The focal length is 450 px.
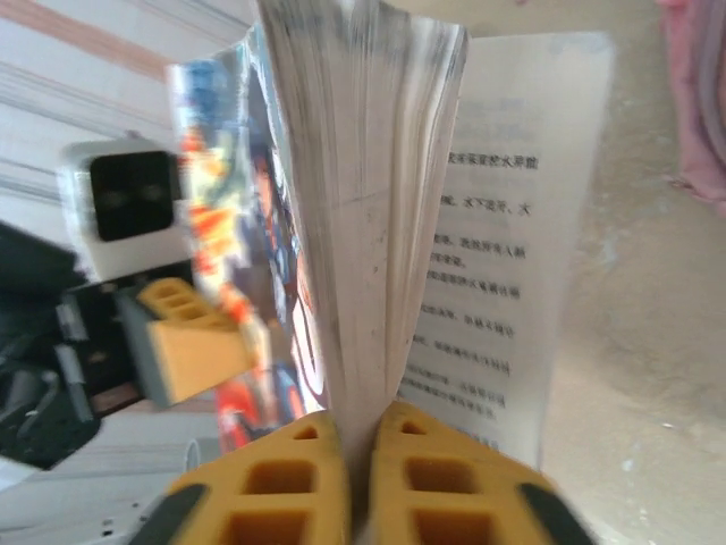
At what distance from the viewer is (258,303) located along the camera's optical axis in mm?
161

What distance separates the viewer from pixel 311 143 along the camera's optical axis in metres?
0.068

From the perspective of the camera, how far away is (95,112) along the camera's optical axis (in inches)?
24.34

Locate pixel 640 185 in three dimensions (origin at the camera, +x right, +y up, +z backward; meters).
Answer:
(0.185, 0.056, -0.293)

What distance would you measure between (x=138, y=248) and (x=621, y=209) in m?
0.300

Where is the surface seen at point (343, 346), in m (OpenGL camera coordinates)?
(-0.003, -0.013, -0.078)

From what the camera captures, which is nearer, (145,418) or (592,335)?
(592,335)

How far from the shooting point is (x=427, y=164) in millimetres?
82

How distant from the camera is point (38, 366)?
262 mm

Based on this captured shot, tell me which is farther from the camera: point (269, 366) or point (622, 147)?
point (622, 147)

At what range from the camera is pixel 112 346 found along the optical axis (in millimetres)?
211

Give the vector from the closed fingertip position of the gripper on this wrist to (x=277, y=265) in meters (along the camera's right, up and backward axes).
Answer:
(-0.028, 0.035, -0.051)

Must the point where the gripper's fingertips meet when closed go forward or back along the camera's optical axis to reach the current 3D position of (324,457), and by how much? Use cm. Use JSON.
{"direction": "back", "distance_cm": 2.2}

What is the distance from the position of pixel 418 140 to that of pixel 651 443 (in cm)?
27.0

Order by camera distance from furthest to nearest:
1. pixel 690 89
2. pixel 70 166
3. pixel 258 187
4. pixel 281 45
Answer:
1. pixel 690 89
2. pixel 70 166
3. pixel 258 187
4. pixel 281 45

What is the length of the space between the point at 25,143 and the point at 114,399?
54.0 cm

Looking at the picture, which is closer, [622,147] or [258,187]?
[258,187]

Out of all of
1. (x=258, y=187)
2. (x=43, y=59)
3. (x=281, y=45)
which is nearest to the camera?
(x=281, y=45)

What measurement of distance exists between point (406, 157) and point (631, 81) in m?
0.315

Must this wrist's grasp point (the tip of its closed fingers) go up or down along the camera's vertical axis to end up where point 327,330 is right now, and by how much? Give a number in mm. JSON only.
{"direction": "up", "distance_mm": 23}

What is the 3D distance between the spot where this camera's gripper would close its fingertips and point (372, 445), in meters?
0.014

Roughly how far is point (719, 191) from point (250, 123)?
27.1 centimetres

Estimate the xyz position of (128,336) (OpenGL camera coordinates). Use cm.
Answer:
(-11.1, -3.2, -21.3)

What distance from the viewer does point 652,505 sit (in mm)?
253

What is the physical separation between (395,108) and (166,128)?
2.258 ft

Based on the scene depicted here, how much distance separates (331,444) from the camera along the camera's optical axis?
75 mm

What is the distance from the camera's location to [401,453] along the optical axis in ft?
0.237
